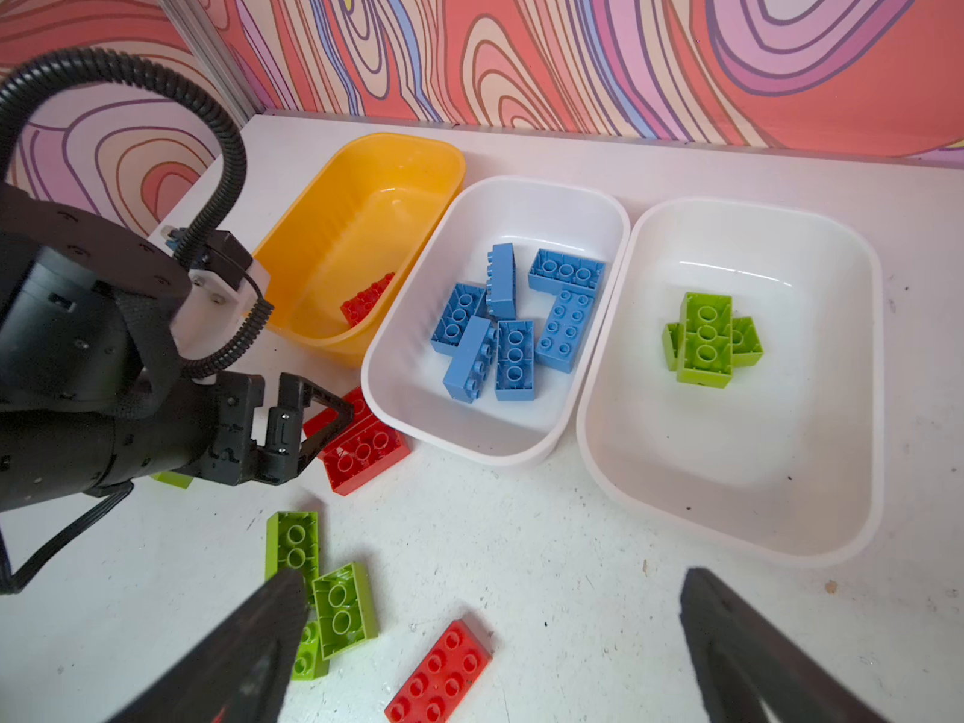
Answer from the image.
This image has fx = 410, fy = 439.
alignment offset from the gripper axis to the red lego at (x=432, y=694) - Left: 1.3 inches, then down: 7.8 inches
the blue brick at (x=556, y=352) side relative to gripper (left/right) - Right
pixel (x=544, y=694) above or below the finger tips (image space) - Below
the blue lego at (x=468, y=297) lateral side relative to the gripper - Left
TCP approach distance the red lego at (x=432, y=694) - 3.0 inches
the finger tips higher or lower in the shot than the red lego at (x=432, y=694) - Higher
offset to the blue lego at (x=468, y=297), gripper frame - Left: 0.6 inches, then down: 1.4 inches, then forward: 11.7 inches
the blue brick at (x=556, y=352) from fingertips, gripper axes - Right: 2.3 inches, then down: 2.4 inches, then forward: 9.4 inches
